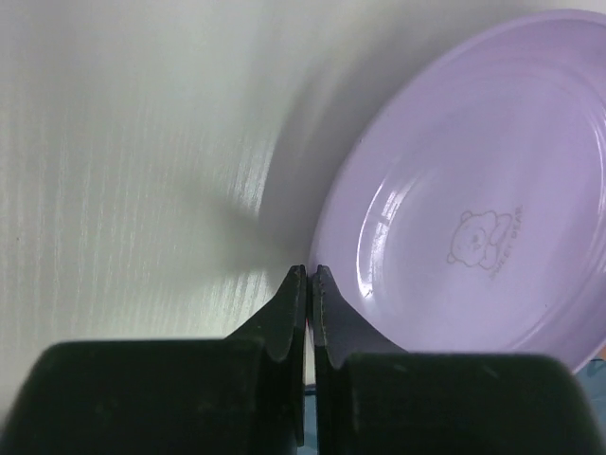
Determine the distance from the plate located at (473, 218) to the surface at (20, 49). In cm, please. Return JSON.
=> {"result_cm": 18.3}
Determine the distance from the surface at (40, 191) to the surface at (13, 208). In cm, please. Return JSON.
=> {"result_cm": 0.9}
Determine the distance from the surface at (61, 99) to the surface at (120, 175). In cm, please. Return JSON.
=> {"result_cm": 2.6}
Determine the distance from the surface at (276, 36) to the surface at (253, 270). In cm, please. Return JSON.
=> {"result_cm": 8.7}
